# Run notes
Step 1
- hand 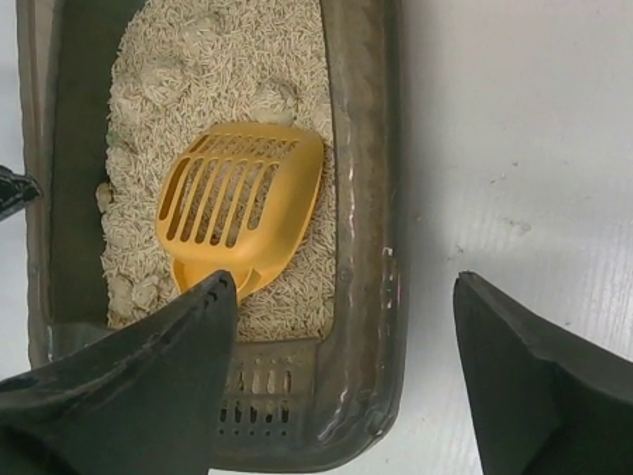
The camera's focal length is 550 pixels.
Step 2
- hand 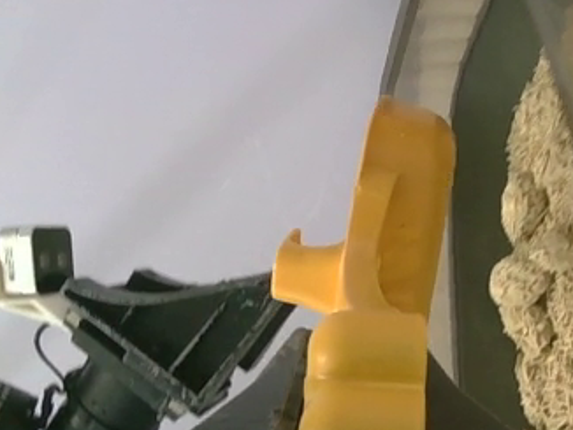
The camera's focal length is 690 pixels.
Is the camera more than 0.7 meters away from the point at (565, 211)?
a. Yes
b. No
b
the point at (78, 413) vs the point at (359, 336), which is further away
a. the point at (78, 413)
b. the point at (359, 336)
a
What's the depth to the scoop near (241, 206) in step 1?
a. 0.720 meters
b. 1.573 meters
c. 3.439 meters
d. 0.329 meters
d
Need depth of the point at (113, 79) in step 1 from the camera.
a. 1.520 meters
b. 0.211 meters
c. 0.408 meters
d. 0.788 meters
c
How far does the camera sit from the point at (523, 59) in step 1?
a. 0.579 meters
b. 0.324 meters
b
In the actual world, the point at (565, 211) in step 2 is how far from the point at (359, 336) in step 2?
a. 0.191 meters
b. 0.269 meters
b
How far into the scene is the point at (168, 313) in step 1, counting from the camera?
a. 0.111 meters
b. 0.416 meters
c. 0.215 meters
a
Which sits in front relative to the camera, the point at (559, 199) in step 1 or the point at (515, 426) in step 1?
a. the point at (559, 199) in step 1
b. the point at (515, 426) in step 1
b
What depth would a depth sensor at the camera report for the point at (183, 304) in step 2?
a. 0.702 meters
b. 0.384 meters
b
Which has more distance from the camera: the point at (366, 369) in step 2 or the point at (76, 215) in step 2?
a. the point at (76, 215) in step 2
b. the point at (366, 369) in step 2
a
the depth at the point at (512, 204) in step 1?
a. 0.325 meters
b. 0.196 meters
a
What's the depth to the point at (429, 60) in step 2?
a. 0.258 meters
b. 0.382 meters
b
